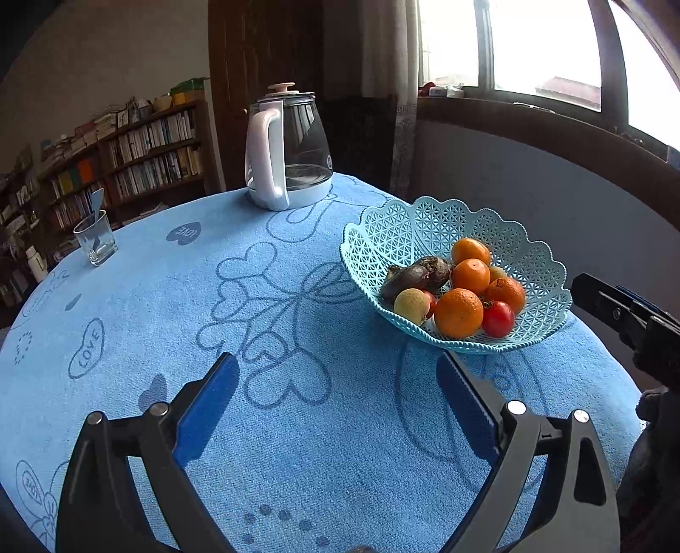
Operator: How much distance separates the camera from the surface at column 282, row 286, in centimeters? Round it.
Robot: Estimated at 25 cm.
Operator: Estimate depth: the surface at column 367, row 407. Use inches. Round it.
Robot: The camera is 6 in from the surface at column 367, row 407.
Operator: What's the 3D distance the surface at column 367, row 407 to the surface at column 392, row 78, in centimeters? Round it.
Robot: My estimate is 122 cm.
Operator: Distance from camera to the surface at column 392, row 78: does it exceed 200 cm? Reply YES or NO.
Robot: NO.
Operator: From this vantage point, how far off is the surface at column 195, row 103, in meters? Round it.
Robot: Somewhere near 1.21 m.
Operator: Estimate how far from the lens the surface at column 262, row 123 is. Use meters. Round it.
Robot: I'd estimate 0.28 m.
